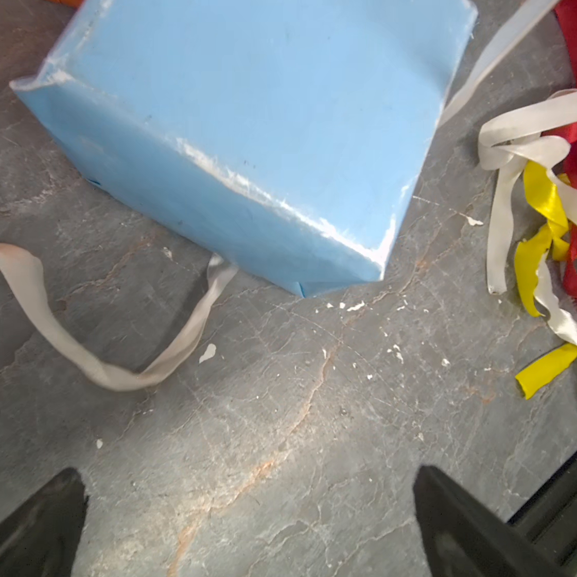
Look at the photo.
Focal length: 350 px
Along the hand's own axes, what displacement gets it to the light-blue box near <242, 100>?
0.2 cm to the left, 8.8 cm up and 6.6 cm forward

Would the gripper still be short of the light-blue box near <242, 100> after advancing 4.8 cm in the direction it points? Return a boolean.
True

